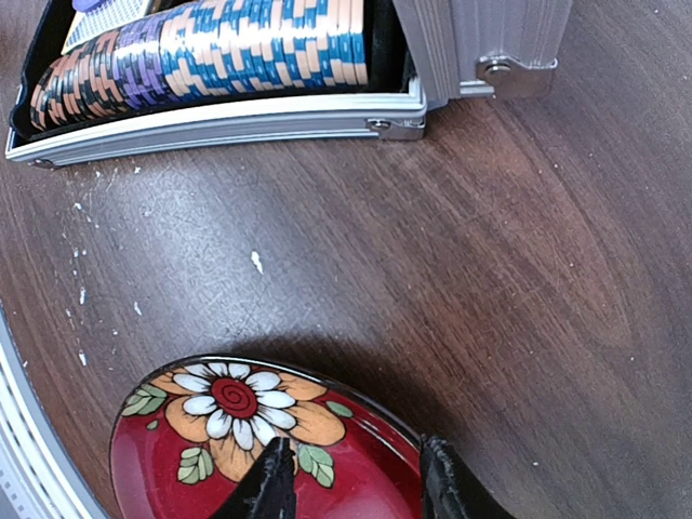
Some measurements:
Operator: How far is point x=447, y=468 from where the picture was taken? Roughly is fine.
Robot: 72 mm.
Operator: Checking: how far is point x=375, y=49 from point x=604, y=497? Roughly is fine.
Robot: 194 mm.
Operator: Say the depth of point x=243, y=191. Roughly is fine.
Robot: 136 mm.
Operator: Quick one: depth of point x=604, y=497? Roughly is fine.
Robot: 108 mm.
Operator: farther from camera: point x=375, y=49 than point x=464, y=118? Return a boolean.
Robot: False
